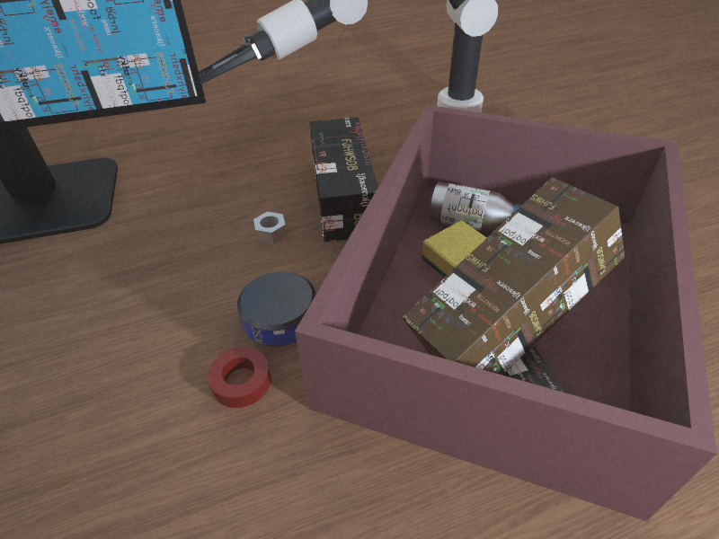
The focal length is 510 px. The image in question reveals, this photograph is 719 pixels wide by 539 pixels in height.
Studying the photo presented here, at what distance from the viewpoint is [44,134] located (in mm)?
876

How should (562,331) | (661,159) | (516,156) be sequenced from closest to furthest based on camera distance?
(562,331), (661,159), (516,156)

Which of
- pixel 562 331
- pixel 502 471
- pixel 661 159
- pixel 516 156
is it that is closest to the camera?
pixel 502 471

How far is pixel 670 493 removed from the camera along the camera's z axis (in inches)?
14.75

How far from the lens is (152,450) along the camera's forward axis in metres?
0.464

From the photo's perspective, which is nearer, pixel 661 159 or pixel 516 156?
pixel 661 159

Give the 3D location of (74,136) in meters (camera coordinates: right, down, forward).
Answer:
(-0.486, -0.226, 0.867)

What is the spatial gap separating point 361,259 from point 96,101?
16.95 inches

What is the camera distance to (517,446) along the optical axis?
40.5 centimetres

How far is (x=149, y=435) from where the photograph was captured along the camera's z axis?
1.558 feet

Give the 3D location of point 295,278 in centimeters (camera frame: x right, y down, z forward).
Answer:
(-7.1, 1.0, 56.6)

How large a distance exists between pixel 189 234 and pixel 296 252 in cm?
15.2

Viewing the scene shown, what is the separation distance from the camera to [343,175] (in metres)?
0.643

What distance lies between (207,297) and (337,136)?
0.287m

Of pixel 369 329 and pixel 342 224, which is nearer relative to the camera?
pixel 369 329

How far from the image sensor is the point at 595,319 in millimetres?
557

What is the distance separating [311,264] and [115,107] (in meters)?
0.334

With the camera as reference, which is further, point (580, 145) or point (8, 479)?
point (580, 145)

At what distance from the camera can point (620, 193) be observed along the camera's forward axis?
64.3 centimetres

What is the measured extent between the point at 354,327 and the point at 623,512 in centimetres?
28.3

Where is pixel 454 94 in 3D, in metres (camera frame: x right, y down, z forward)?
(0.159, -0.293, 0.854)

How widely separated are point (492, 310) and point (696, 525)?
0.235 metres

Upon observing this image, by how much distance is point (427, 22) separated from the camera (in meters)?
1.209
